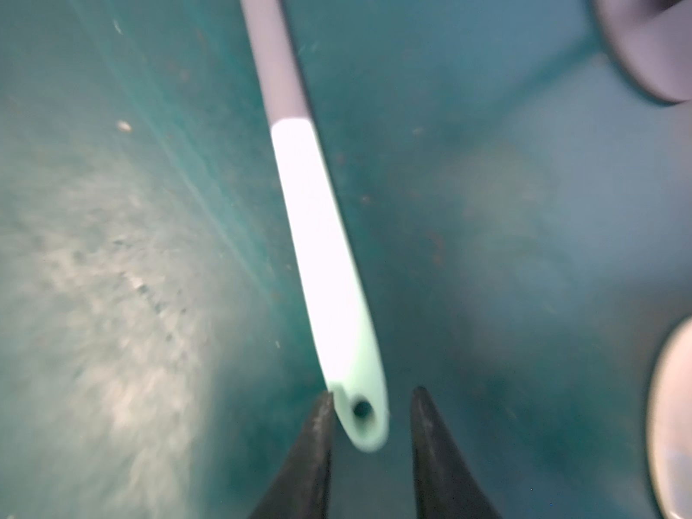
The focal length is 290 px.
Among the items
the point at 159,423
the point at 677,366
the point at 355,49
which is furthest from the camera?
the point at 677,366

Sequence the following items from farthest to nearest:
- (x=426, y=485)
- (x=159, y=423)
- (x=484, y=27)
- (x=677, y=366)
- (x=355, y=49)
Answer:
(x=677, y=366) → (x=484, y=27) → (x=355, y=49) → (x=159, y=423) → (x=426, y=485)

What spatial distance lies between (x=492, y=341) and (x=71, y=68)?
189 mm

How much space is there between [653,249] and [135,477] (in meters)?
0.287

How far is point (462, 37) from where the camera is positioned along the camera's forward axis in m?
0.139

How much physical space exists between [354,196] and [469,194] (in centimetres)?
5.9

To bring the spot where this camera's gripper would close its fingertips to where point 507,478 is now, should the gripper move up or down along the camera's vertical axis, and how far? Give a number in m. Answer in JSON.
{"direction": "down", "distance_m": 0.050}

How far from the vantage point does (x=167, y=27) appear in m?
0.103

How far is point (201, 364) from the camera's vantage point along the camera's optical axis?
104mm

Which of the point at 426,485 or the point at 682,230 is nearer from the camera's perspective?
the point at 426,485

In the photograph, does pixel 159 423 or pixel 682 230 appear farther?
pixel 682 230

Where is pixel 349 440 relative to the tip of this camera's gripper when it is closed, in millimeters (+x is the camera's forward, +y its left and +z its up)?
(20, 9, -19)

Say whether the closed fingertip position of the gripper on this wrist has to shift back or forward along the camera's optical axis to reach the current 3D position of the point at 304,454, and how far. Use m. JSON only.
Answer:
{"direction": "back", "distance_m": 0.026}

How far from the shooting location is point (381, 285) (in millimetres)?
123

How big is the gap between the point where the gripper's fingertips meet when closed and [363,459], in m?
0.035

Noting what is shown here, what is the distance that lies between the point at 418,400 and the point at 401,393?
37mm

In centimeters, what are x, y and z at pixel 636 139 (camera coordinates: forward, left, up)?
(17.7, -19.4, 7.5)

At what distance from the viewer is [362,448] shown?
0.388ft

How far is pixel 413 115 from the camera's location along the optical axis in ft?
0.424

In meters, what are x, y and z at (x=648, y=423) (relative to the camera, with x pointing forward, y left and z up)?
(0.169, -0.184, -0.093)

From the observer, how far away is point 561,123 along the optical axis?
0.157 m

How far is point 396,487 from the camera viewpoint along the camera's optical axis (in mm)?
122

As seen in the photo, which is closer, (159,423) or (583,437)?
(159,423)

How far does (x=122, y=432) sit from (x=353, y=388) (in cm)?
7.3

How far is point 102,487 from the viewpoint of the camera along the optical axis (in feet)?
0.315

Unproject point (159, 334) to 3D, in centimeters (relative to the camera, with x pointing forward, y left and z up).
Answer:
(10.1, 6.1, -2.3)

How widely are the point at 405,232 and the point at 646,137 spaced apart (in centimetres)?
19.7
